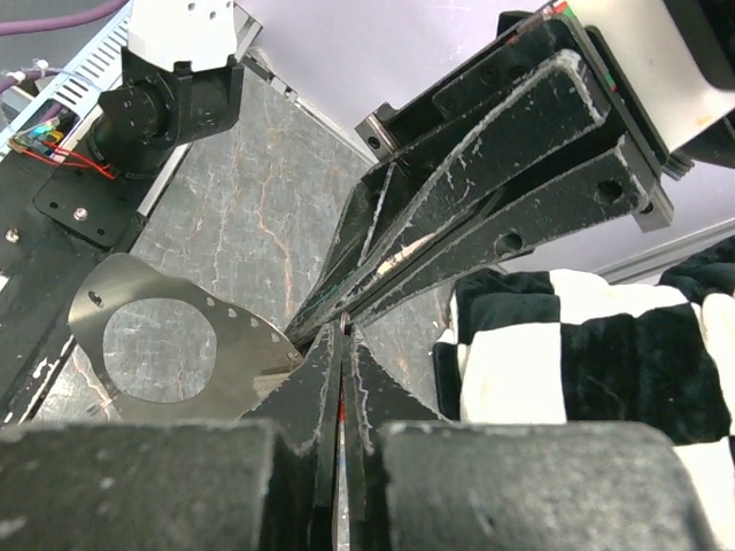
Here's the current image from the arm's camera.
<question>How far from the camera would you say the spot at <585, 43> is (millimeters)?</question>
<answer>~141 millimeters</answer>
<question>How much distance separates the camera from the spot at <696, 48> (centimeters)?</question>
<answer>~13.9 centimeters</answer>
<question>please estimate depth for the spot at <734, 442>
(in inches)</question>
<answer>~18.9 inches</answer>
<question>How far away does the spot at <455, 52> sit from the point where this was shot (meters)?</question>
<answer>~0.650 meters</answer>
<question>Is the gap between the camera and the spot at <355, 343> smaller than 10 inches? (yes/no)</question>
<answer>Yes</answer>
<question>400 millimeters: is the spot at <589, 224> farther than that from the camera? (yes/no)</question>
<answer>No</answer>
